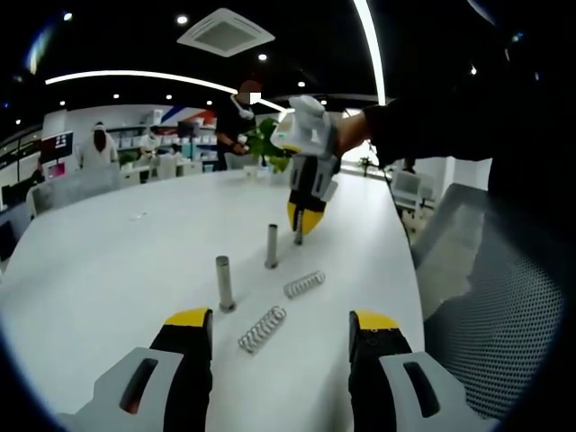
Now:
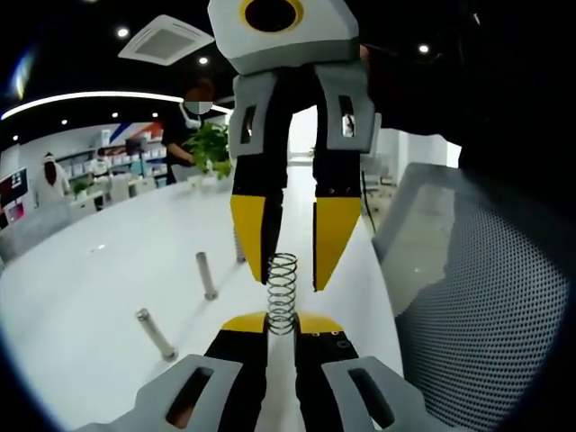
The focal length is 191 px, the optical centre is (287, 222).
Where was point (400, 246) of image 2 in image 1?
[434, 258]
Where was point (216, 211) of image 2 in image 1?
[270, 202]
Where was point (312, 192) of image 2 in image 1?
[360, 200]
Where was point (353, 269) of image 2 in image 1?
[392, 270]
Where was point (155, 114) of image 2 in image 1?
[209, 102]
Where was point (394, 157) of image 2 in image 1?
[440, 178]
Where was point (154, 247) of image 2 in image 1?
[210, 223]
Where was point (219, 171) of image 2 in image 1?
[275, 165]
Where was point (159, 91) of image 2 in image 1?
[215, 80]
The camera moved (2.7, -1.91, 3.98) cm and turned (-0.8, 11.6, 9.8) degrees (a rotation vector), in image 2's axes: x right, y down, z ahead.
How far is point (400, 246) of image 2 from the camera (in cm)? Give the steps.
Same point in image 1: (434, 258)
Lens distortion: too large to triangulate
Estimated depth: about 26.4 cm
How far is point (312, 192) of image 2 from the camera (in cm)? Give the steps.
Same point in image 1: (360, 200)
Lens distortion: small
Without the rotation = (360, 200) rotated by (0.8, -11.6, -9.8) degrees = (314, 190)
Disparity in x = 314 - 312 = 2 px, too small to triangulate
Estimated depth: about 74.6 cm
